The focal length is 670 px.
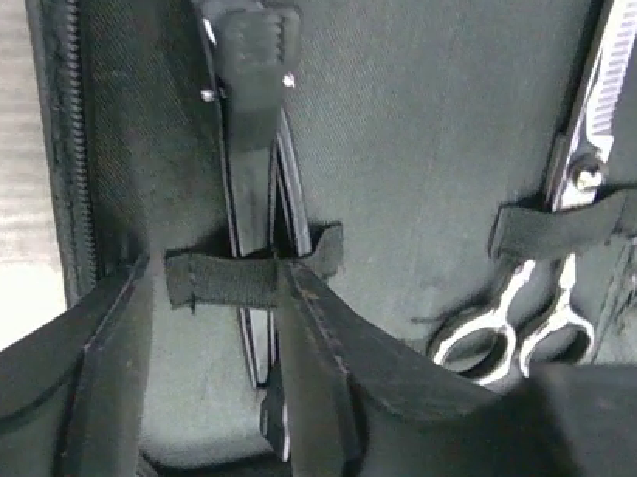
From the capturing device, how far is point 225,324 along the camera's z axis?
0.171 metres

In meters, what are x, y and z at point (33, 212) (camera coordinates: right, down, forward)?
(-0.061, -0.005, 0.136)

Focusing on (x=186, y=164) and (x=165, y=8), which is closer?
(x=165, y=8)

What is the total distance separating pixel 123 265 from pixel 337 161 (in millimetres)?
53

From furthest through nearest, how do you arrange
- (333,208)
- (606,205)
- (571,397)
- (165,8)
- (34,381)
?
(606,205)
(333,208)
(165,8)
(34,381)
(571,397)

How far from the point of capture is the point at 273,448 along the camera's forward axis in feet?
0.661

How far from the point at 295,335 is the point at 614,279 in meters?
0.129

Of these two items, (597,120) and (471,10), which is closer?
(471,10)

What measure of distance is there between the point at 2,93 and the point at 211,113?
0.134ft

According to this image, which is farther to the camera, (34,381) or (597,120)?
(597,120)

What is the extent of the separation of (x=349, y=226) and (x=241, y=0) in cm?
6.5

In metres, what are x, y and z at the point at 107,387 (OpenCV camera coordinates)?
(-0.029, 0.020, 0.089)

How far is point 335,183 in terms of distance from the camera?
0.156 m

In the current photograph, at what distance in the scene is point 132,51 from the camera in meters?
0.120

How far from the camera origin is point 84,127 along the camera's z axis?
0.126 m

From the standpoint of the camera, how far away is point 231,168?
0.453 feet

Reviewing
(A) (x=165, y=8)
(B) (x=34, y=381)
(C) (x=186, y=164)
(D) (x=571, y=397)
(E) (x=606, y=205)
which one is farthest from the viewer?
(E) (x=606, y=205)

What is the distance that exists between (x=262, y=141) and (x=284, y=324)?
38 millimetres

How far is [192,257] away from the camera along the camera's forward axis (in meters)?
0.150

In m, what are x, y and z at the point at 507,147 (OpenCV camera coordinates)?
(0.044, -0.022, 0.167)

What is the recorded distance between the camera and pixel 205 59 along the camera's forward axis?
12.6cm

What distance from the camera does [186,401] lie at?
7.21 inches

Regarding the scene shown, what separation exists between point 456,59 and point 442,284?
6.6 cm
